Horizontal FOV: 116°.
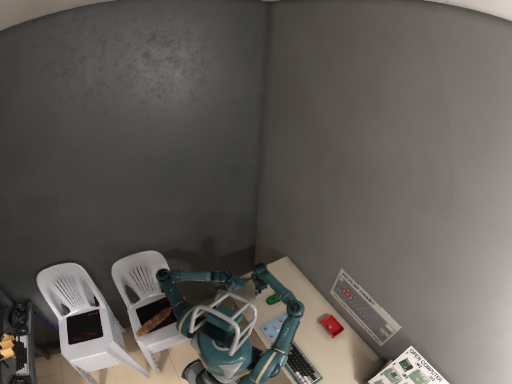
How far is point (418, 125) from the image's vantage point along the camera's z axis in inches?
28.04

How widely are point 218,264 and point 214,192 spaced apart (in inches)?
29.42

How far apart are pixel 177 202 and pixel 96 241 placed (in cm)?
59.9

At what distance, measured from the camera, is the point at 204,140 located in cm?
142.6

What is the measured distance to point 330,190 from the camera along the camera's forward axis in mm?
1202

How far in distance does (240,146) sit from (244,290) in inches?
35.82

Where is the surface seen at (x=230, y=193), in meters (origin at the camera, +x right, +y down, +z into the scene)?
(-0.177, 0.010, 1.742)

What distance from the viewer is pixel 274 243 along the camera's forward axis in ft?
6.15

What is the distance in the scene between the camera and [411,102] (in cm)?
70.8

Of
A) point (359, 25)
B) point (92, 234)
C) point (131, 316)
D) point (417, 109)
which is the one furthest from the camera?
point (131, 316)

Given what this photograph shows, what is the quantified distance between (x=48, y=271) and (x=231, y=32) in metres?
1.81

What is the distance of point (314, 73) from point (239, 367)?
1349mm

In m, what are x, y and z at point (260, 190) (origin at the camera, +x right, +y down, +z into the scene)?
(0.033, -0.011, 1.852)

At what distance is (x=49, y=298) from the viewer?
47.26 inches

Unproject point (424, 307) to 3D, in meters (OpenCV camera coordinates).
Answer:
(0.708, 0.485, 0.818)

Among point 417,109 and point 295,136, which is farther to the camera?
point 295,136

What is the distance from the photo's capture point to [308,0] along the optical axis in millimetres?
922

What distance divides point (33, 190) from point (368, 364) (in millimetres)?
2058

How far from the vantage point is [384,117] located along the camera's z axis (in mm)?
826

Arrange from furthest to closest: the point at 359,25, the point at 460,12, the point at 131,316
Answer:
the point at 131,316, the point at 359,25, the point at 460,12

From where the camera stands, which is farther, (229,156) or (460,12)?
(229,156)

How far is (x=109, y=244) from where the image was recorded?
1.42 m
